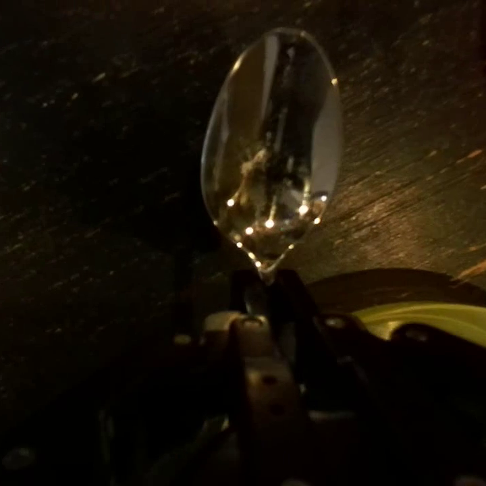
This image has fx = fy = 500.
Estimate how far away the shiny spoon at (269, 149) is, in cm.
15.3
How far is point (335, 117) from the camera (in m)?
0.146
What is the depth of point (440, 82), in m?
0.191
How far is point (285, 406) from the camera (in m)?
0.090
